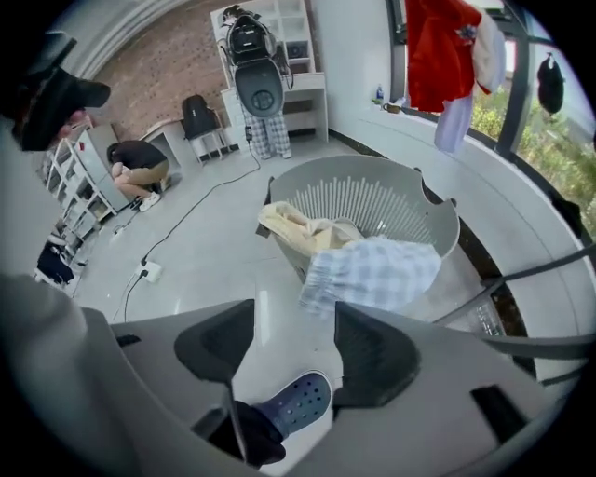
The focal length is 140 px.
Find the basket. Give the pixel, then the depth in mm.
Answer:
(368, 198), 381 mm

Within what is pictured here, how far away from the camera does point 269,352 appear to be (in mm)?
311

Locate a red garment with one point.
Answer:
[438, 51]

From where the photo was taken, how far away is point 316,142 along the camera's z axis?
1.48 meters

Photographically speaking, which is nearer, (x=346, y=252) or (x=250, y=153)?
(x=346, y=252)

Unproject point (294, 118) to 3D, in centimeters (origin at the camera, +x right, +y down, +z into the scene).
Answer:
(-0.3, -161.4, 163.3)

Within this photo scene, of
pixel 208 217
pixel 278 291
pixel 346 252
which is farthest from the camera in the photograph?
pixel 208 217

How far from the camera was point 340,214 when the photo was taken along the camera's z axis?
45.0cm

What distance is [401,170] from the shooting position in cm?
27.2

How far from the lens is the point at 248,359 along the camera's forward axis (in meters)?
0.30

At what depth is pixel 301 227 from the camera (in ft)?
0.85

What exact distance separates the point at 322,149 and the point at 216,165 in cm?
124.8

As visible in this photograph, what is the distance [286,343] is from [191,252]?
0.58m

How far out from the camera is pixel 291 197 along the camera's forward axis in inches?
13.13

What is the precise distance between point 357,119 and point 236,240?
134.8 cm

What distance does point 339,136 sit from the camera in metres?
1.39

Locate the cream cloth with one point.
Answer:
[298, 228]

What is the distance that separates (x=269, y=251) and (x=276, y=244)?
0.04 metres

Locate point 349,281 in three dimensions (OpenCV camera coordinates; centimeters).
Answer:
(4.9, 4.2, 11.8)

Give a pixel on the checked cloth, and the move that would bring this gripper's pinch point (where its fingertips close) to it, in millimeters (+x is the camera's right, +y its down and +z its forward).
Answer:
(372,275), offset (77, -16, 8)

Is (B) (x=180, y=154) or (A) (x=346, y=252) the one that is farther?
(B) (x=180, y=154)
